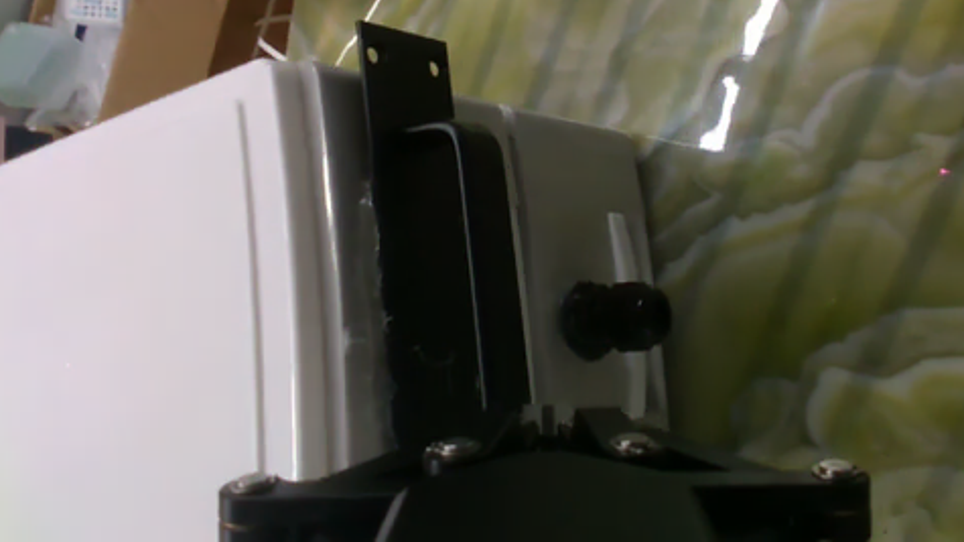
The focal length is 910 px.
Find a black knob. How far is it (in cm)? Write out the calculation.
Position in the image: (617, 317)
Endpoints: (563, 321), (670, 321)
Size in the image = 670 - 563 = 107 px
True size ~ 3.9 cm
Depth = focal length * true size / size in the image = 910 * 3.9 / 107 = 33.2 cm
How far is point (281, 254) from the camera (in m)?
0.257
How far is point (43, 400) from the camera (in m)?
0.321
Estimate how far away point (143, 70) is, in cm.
146.9
